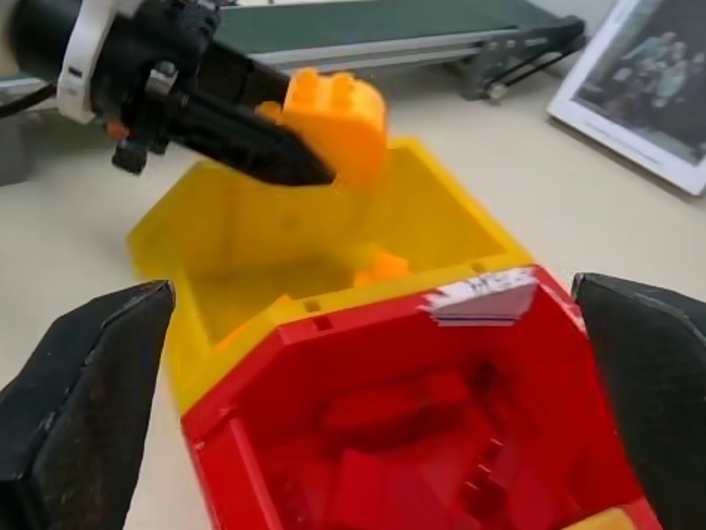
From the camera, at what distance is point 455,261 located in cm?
32.1

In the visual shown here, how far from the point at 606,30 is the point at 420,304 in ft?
1.50

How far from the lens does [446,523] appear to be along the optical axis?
0.767 ft

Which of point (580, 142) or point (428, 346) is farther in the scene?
point (580, 142)

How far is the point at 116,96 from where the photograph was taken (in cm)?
22.3

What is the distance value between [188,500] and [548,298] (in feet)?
0.58

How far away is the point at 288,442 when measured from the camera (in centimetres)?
26.0

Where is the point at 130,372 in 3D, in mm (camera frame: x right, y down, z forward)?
(-31, 15, 80)

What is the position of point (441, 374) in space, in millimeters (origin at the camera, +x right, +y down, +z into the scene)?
(40, 50, 276)

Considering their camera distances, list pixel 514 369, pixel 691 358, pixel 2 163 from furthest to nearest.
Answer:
pixel 2 163 → pixel 514 369 → pixel 691 358

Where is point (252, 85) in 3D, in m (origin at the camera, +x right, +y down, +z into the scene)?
(-0.046, -0.082, 0.264)

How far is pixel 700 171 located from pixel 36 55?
1.709ft

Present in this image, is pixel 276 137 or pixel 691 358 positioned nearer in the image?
pixel 691 358

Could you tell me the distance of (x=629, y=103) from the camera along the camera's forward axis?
1.820 ft

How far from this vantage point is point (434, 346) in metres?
0.26

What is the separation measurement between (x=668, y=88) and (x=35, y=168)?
0.53 metres

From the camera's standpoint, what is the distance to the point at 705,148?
1.713 feet

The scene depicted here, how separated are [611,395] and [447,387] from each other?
0.18m

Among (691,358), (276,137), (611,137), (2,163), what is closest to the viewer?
(691,358)

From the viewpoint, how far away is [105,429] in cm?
7.1

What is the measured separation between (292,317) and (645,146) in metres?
0.45

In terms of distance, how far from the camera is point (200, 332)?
25.2 cm

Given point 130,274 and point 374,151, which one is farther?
point 130,274
